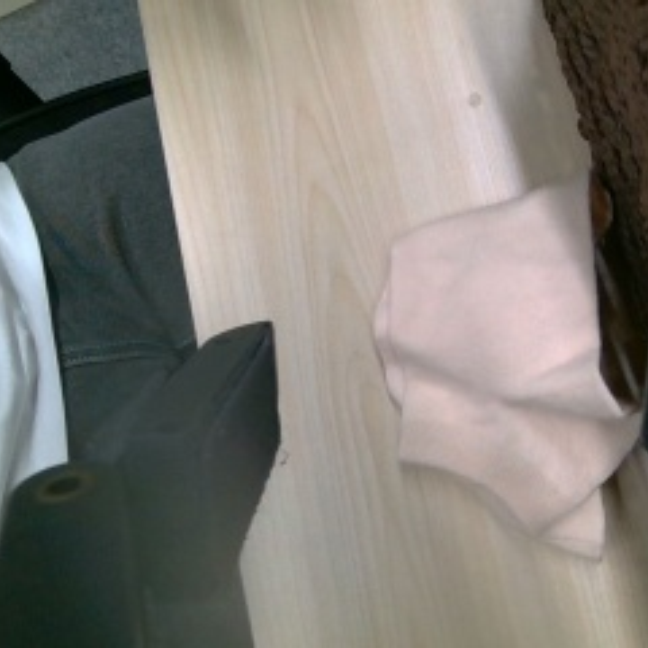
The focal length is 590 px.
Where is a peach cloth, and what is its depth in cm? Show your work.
Pixel: (487, 330)
Opposite edges: (471, 214), (541, 536)
Size in pixels = √((541 - 471)² + (536 - 214)²) = 330 px
True size ≈ 12.4 cm
Depth = focal length · true size / size in pixels = 590 · 12.4 / 330 = 22.2 cm
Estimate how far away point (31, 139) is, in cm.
49.5
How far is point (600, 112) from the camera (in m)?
0.224
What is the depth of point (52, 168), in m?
0.371
